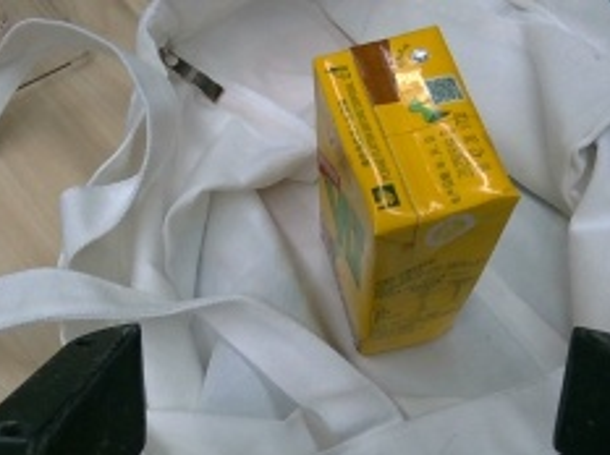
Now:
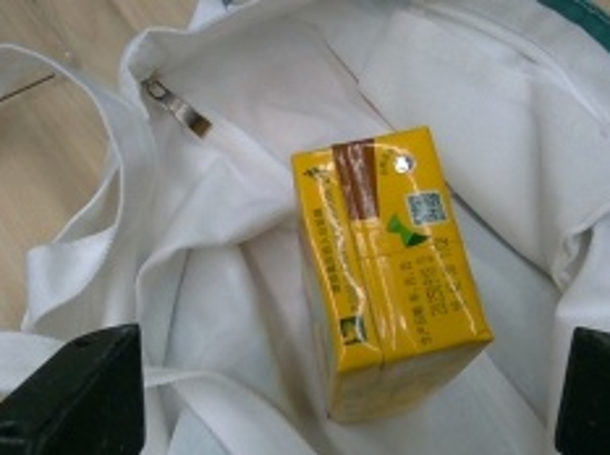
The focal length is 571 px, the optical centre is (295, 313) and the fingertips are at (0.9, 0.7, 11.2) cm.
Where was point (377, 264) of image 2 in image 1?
[403, 140]
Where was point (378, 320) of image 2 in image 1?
[408, 187]
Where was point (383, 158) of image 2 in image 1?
[398, 52]
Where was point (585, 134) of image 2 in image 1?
[579, 61]
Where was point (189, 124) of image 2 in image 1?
[203, 89]
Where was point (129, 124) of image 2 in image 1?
[152, 76]
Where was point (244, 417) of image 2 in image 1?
[278, 339]
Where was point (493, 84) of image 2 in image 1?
[487, 32]
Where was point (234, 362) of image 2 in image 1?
[263, 292]
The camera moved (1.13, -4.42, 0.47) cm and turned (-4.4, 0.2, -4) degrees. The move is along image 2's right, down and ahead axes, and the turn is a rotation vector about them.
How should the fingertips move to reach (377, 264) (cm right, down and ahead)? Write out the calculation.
Same point in image 1: (403, 140)
Lens distortion: small
With the camera's turn undone = (403, 140) rotated by (4.4, -0.2, 4) degrees = (417, 99)
Parallax in y = 99 - 264 = -165 px
Pixels from centre = 99 - 313 = -214 px
Depth = (focal length · move down - pixels from centre · move ahead) / parallax = (571 · (-4.42) - (-214) · 0.47) / (-165) = (-2523.82 - (-100.58)) / (-165) = -2423.24 / (-165) = 14.7 cm
Right of the camera = (x - centre x) · depth / focal length = (377 - 295) · 14.7 / 571 = 2.1 cm
Down from the camera = (y - centre y) · depth / focal length = (264 - 313) · 14.7 / 571 = -1.3 cm
Offset = (right, down, depth) - fingertips = (2.1, -1.3, 14.7) - (0.9, 0.7, 11.2) = (1.2, -2.0, 3.5) cm
Would the fingertips close on that exact spot? no
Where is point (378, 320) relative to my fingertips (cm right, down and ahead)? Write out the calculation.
Same point in image 1: (408, 187)
Lens distortion: small
With the camera's turn undone = (408, 187) rotated by (4.4, -0.2, 4) degrees = (418, 149)
Parallax in y = 149 - 320 = -171 px
Pixels from centre = 149 - 313 = -164 px
Depth = (focal length · move down - pixels from centre · move ahead) / parallax = (571 · (-4.42) - (-164) · 0.47) / (-171) = (-2523.82 - (-77.08)) / (-171) = -2446.74 / (-171) = 14.3 cm
Right of the camera = (x - centre x) · depth / focal length = (378 - 295) · 14.3 / 571 = 2.1 cm
Down from the camera = (y - centre y) · depth / focal length = (320 - 313) · 14.3 / 571 = 0.2 cm
Offset = (right, down, depth) - fingertips = (2.1, 0.2, 14.3) - (0.9, 0.7, 11.2) = (1.2, -0.5, 3.1) cm
Would the fingertips close on that exact spot? no
